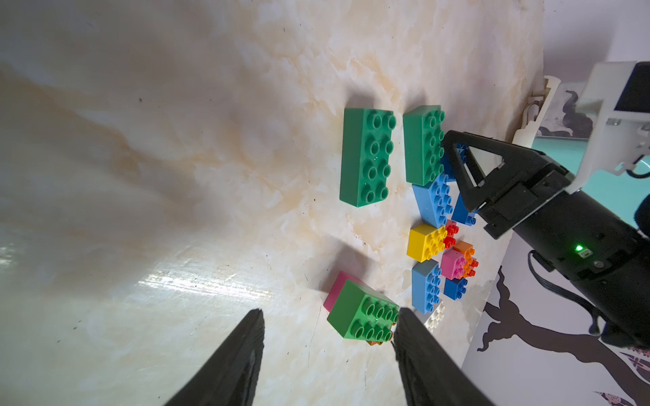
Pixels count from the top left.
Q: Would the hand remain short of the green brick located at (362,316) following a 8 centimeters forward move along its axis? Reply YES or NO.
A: NO
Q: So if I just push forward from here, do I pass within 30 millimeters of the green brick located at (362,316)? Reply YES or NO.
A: NO
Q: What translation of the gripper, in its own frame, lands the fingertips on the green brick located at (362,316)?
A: right by 2.5 centimeters; down by 5.7 centimeters; forward by 4.5 centimeters
